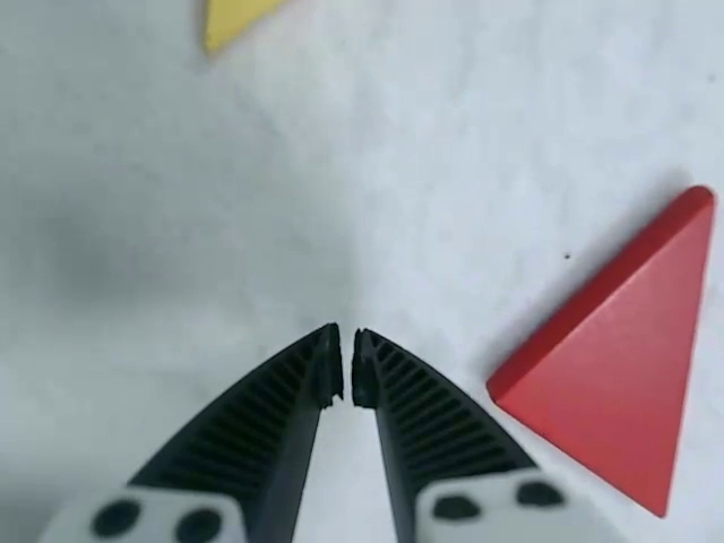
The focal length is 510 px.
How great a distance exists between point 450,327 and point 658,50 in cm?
7.2

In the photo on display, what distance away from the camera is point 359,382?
11.4 centimetres

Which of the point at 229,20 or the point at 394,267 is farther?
the point at 394,267

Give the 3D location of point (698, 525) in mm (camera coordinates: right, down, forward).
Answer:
(94, 73, 147)

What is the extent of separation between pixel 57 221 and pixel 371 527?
0.388 ft

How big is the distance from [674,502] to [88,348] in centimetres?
16.4

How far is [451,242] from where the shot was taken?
11.6cm

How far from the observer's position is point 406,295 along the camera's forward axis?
12.1 centimetres

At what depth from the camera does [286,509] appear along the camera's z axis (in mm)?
92

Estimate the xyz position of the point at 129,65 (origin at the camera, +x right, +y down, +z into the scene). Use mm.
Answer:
(-50, -42, 103)

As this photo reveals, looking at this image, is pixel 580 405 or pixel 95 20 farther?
pixel 580 405

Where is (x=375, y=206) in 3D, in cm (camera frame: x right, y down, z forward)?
(0.0, -1.5, 11.3)

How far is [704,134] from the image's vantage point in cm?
10.4

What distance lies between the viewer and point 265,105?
0.10 metres

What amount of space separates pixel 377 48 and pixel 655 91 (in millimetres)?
56

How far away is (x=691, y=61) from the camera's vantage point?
3.90 inches

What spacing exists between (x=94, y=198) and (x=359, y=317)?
66 mm

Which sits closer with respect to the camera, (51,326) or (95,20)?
(95,20)

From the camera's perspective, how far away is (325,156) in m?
0.11

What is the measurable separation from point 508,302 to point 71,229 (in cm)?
10.3

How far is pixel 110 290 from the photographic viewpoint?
0.12m
